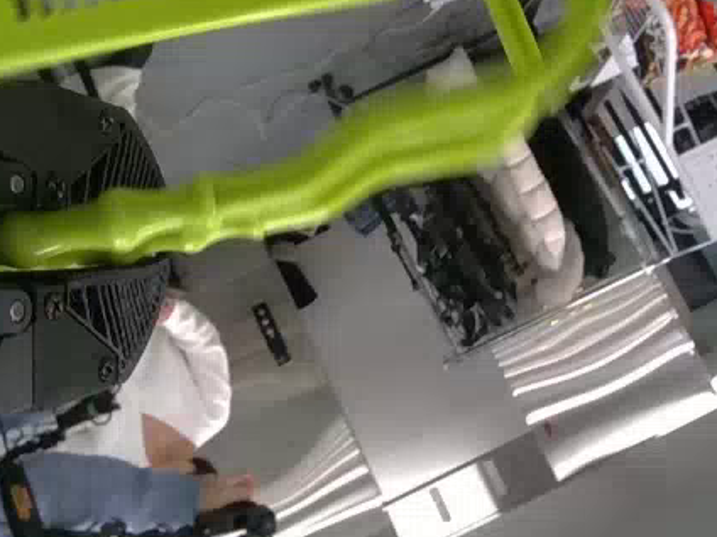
The distance from the camera to the point at [445, 16] is 3.16 meters.
The point at [315, 242] and the point at [298, 475] sit about 1.89 meters from each other.
Looking at the point at [623, 4] and the point at [345, 475], what sits nearer the lens is the point at [623, 4].
The camera is separated from the point at [298, 475] by 3.70 meters.
